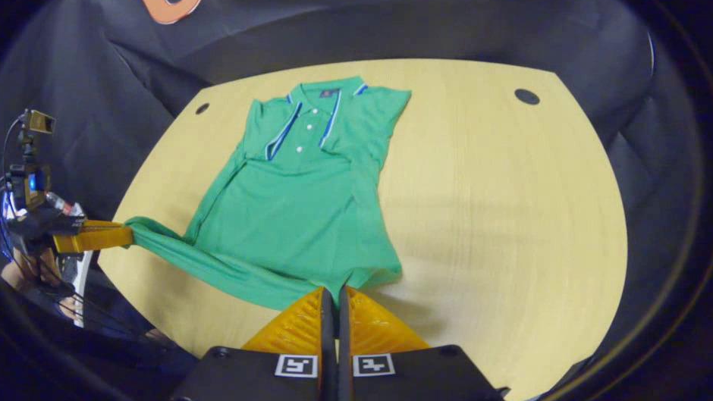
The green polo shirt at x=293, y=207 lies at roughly 0.33 meters from the camera.
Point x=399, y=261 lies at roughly 0.26 meters from the camera.
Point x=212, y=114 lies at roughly 0.55 meters from the camera.
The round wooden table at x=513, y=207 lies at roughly 0.26 meters from the camera.
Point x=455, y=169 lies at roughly 0.31 meters from the camera.
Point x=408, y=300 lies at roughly 0.24 meters from the camera.
